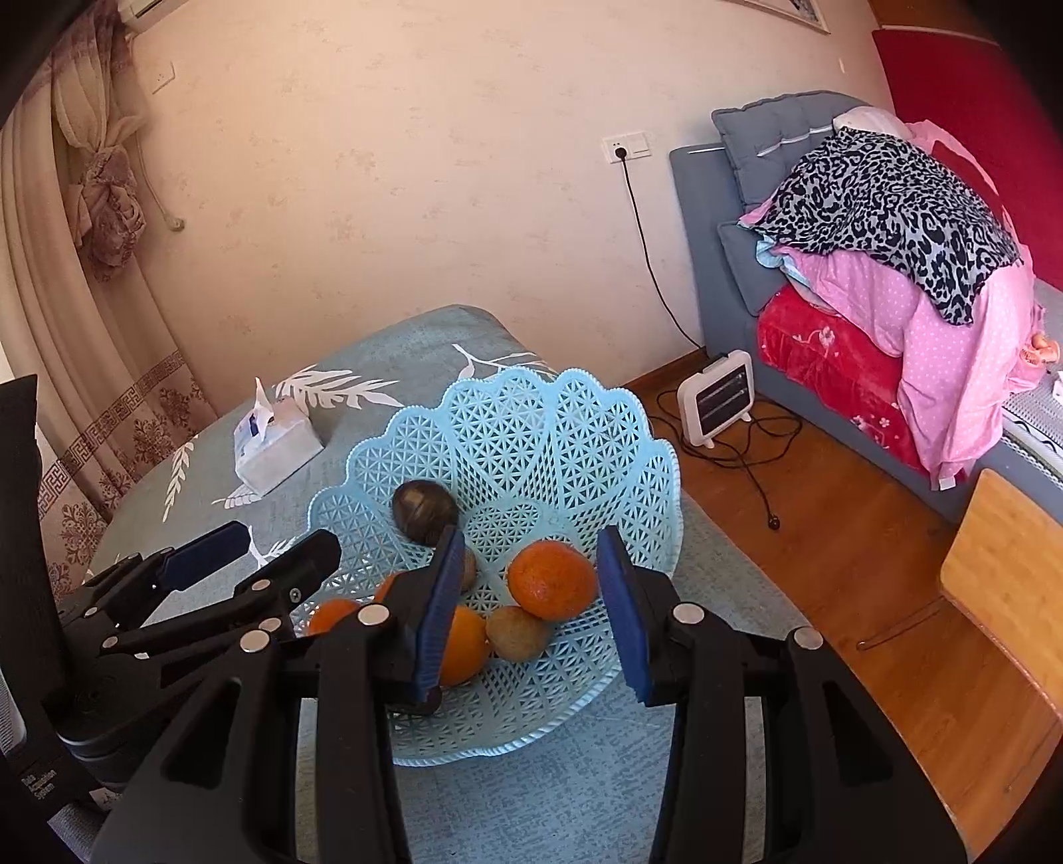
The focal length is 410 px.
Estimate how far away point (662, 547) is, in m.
0.142
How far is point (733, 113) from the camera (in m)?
0.873
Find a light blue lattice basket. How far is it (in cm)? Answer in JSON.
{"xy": [533, 457], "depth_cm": 24.9}
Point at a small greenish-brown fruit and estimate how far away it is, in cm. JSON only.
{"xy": [422, 508], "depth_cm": 23.0}
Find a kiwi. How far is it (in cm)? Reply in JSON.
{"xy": [518, 637], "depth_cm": 15.7}
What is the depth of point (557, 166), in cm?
105.1
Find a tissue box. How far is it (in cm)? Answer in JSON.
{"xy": [274, 451], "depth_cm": 35.2}
